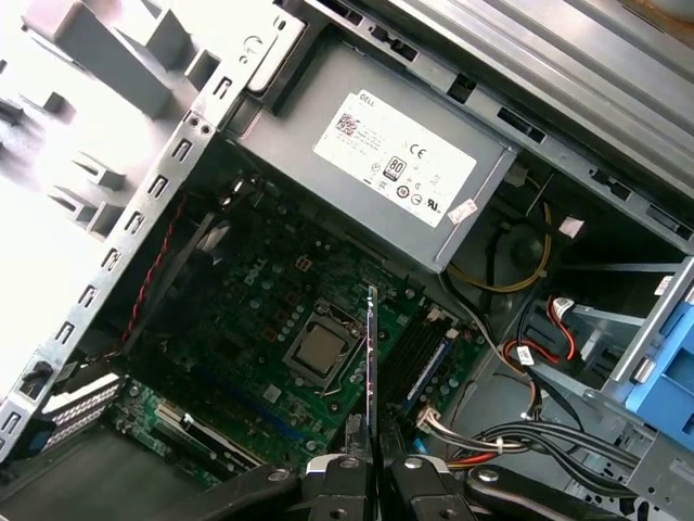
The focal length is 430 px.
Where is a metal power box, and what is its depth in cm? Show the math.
Location: (367, 138)
Endpoints: (295, 86), (475, 215)
Span in pixels = √((475 − 295)² + (215 − 86)²) = 221 px
Real span ≈ 11.8 cm
Depth = focal length × real span / span in pixels = 430 × 11.8 / 221 = 23.0 cm
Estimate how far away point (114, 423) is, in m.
0.37
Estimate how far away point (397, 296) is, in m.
0.37
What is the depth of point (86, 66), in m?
0.28
